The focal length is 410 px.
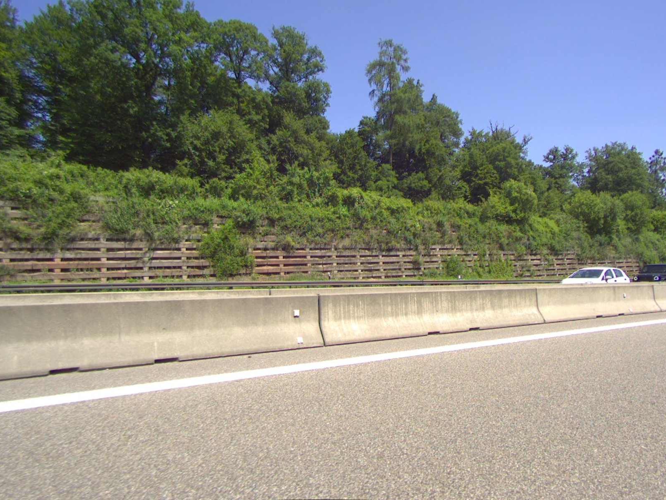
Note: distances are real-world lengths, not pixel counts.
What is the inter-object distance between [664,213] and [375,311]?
80458 mm

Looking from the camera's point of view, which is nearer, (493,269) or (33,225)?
(33,225)

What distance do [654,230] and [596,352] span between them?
77110 millimetres

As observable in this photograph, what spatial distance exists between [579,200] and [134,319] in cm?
6383

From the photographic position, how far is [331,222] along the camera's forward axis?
3433 cm

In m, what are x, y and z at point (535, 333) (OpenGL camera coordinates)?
(3.88, -1.54, -7.91)

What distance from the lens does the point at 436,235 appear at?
133 ft

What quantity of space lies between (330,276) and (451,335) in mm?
22552

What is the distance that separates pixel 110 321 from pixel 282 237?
86.2 ft

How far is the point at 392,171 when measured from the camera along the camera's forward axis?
61.4 metres

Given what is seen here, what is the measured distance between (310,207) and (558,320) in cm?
2544

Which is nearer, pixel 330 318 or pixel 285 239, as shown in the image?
pixel 330 318

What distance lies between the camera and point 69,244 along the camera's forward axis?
966 inches

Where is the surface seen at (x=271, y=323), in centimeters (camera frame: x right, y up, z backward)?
(-97, -110, -640)

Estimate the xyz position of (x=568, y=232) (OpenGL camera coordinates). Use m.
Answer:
(30.41, 2.13, -53.44)

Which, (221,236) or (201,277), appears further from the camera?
(221,236)

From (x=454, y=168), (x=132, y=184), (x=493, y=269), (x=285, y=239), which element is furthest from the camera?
(x=454, y=168)

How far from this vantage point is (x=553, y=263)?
50.1 meters

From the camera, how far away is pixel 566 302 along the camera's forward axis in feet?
35.0

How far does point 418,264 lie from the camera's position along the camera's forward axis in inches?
1523

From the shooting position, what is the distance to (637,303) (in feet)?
40.7

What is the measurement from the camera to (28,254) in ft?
76.6

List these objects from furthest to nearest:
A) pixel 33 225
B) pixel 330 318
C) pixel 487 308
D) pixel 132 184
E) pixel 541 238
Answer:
pixel 541 238 → pixel 132 184 → pixel 33 225 → pixel 487 308 → pixel 330 318
